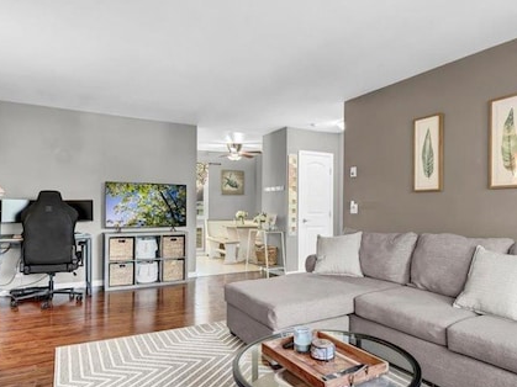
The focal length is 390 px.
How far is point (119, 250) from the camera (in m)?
5.250
